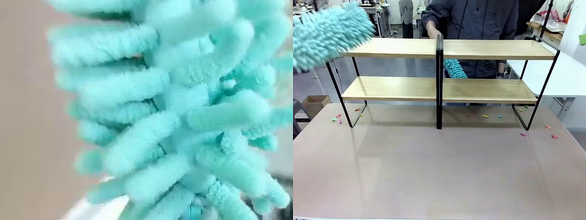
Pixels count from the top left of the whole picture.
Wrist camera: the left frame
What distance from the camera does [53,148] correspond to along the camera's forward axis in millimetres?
528

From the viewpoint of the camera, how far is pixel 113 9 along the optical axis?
0.321 ft

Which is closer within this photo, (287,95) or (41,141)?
(41,141)

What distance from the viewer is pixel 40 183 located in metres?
0.520

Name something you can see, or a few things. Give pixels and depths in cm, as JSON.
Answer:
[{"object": "teal duster", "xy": [173, 81], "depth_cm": 10.2}]

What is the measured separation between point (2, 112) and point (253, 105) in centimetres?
47.1

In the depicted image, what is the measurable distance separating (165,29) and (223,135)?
0.036 m

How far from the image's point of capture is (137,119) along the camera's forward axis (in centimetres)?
10.5

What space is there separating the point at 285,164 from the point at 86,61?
0.944 meters

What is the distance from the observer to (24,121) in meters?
0.510

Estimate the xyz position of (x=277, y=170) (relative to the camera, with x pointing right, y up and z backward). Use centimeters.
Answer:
(36.0, -16.8, -91.8)

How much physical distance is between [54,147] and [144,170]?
0.451 metres

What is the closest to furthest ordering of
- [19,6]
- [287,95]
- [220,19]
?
[220,19], [19,6], [287,95]

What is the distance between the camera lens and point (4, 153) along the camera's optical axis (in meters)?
0.496

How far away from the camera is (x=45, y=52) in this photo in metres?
0.520

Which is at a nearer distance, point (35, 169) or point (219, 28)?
point (219, 28)

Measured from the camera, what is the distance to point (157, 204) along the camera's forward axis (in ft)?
0.356

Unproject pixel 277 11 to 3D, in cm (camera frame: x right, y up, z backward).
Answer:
(4.2, 3.3, -10.7)
